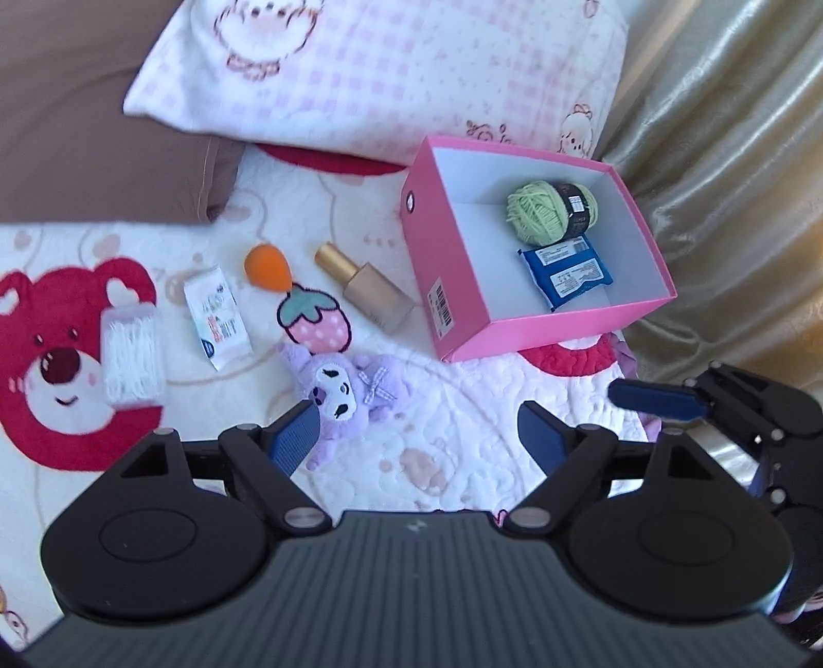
### A mislabeled point sits on the blue pack although it was supposed to mark the orange makeup sponge. Is the mistake an offset to the right or left?
right

### Does the blue pack miss out on being the less distant of it and the white tube packet at [221, 330] from the lens?
yes

### To correct an aim that landed on the blue pack when the orange makeup sponge was the target, which way in the image should it move, left or right?
left

### Name the side of the white tube packet at [221, 330] where the bottle at [367, 288] is, left or right.
right

### If you moved straight from the lens to each object at the same pace, which trip, to the blue pack or the white tube packet at [221, 330], would be quicker?
the white tube packet

### Imagine arms parked at each side of the frame. Which arm, right or left, would need to stretch more to reach the white tube packet at [221, 330]?
right

